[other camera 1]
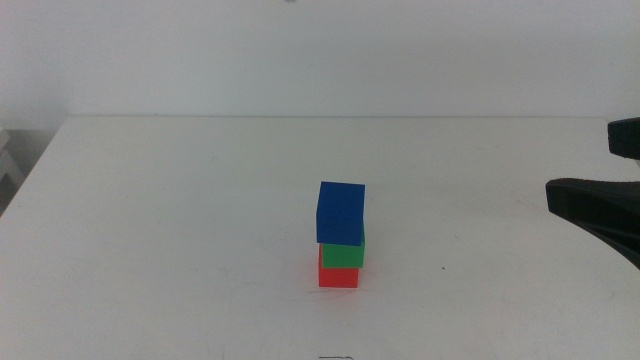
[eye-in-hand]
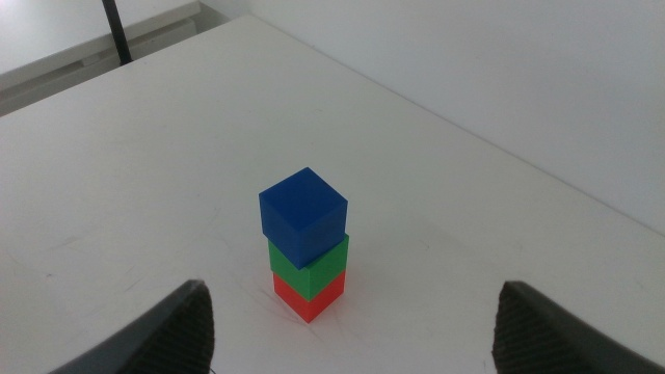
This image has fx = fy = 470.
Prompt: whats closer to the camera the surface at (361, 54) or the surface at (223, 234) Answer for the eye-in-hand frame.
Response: surface at (223, 234)

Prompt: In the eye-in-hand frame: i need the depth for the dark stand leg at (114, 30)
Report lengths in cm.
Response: 78.1

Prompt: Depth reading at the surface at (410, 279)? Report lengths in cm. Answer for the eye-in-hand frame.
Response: 50.6

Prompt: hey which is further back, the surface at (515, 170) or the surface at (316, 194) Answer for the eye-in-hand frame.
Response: surface at (515, 170)

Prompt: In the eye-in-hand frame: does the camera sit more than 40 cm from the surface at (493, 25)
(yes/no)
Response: Yes

